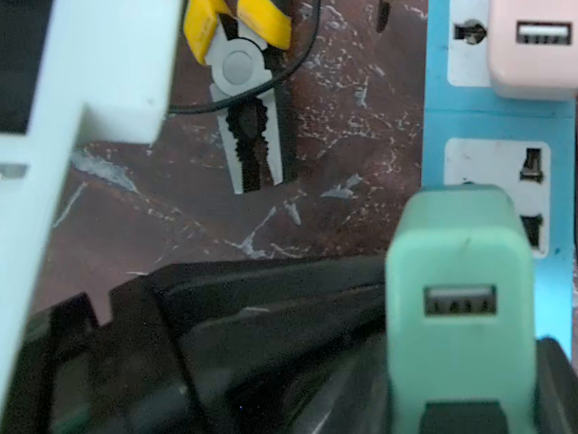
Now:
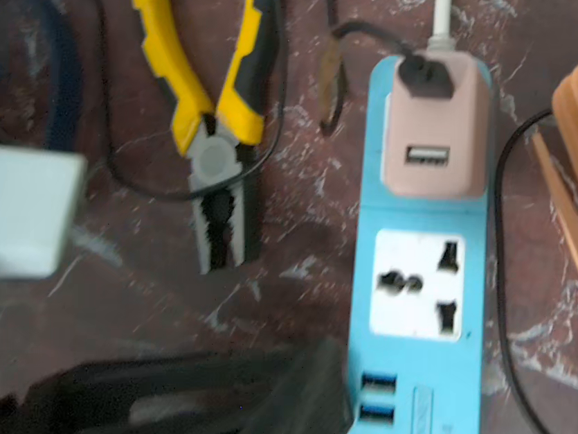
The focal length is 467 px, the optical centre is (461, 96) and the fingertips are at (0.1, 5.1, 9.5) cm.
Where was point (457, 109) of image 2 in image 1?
out of view
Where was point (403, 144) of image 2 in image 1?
[513, 20]
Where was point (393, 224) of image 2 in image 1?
[466, 130]
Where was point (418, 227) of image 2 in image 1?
[496, 131]
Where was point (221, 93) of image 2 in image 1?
out of view
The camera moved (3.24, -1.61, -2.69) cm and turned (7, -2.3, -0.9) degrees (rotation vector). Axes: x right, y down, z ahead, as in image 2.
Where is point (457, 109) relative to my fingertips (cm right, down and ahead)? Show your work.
Same point in image 1: out of view, so can't triangulate
Depth ≈ 13.3 cm
Right of the camera = (x − centre x) × depth / focal length = (457 − 461) × 13.3 / 467 = -0.1 cm
Down from the camera = (y − centre y) × depth / focal length = (109 − 96) × 13.3 / 467 = 0.4 cm
From the fingertips = (right, down, depth) − fingertips = (-0.1, 0.4, 13.3) − (0.1, 5.1, 9.5) = (-0.2, -4.7, 3.8) cm
Between the fingers? no
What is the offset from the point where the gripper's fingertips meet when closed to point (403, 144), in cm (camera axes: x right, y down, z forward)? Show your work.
Same point in image 1: (513, 20)
Lens distortion: small
Without the rotation = (513, 20) rotated by (-7, 2.3, 0.9) degrees = (532, 78)
Parallax in x = 532 − 403 = 129 px
Pixels from centre = 532 − 461 = 71 px
Depth = (focal length × move right − pixels from centre × move ahead) / parallax = (467 × 3.24 − 71 × (-2.69)) / 129 = (1513.08 − (-190.99)) / 129 = 1704.07 / 129 = 13.2 cm
Right of the camera = (x − centre x) × depth / focal length = (403 − 461) × 13.2 / 467 = -1.6 cm
Down from the camera = (y − centre y) × depth / focal length = (144 − 96) × 13.2 / 467 = 1.4 cm
From the fingertips = (right, down, depth) − fingertips = (-1.6, 1.4, 13.2) − (0.1, 5.1, 9.5) = (-1.7, -3.7, 3.7) cm
Between the fingers? no
